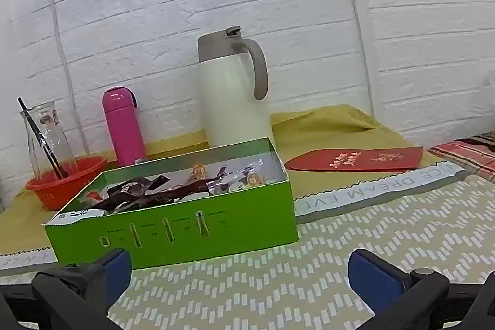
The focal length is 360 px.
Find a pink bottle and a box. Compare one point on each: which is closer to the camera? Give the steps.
Pink bottle: pixel (118, 102), depth ≈ 68.7 cm
Box: pixel (255, 217), depth ≈ 36.1 cm
Compare the depths: 36.1 < 68.7
Closer: box
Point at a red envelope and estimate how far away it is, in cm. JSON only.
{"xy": [402, 159], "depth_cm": 52.5}
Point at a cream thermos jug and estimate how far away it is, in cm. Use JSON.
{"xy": [231, 61], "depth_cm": 65.4}
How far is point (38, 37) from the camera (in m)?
0.715
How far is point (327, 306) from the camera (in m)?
0.264
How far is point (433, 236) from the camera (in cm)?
31.4
